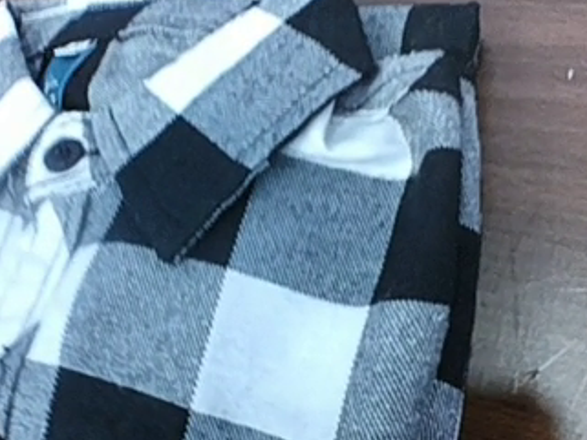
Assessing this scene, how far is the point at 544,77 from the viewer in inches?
6.83

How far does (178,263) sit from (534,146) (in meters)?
0.104

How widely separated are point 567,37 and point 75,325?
6.52 inches

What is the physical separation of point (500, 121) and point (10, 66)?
164 millimetres

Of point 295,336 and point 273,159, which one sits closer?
point 295,336

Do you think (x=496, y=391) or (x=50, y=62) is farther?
(x=50, y=62)

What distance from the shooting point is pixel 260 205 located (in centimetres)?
15.5

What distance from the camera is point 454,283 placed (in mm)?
145

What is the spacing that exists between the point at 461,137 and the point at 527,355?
5.9 centimetres

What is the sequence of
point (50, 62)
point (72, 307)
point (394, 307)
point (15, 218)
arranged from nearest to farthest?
point (394, 307) → point (72, 307) → point (15, 218) → point (50, 62)

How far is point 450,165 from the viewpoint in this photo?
143mm

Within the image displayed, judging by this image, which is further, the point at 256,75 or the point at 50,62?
the point at 50,62

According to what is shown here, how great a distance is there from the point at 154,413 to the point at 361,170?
0.079 metres

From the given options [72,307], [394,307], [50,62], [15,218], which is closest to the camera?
[394,307]

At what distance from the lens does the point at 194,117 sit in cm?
16.5

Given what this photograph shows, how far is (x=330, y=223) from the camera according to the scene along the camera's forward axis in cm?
15.1

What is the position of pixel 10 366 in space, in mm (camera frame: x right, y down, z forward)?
(-78, 38, 154)

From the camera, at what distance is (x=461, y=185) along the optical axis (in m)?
0.154

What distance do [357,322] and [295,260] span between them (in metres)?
0.022

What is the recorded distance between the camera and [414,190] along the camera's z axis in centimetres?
14.8

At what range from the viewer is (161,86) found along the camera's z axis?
6.82 inches

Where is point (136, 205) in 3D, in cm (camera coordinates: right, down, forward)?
(-4.1, -0.4, 15.9)

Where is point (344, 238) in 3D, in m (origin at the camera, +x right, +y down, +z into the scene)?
(0.012, 0.004, 0.149)
